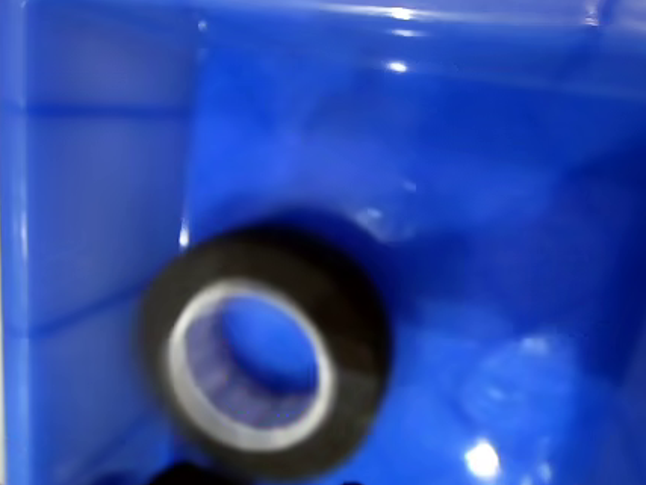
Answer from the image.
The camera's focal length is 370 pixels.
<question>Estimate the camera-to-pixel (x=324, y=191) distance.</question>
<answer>14.0 cm</answer>
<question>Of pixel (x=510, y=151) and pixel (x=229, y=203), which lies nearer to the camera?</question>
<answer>pixel (x=510, y=151)</answer>
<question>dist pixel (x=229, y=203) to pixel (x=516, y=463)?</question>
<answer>15.2 cm</answer>
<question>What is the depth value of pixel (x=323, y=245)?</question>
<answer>14.5 cm</answer>
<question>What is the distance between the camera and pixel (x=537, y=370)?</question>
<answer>13.9 cm</answer>
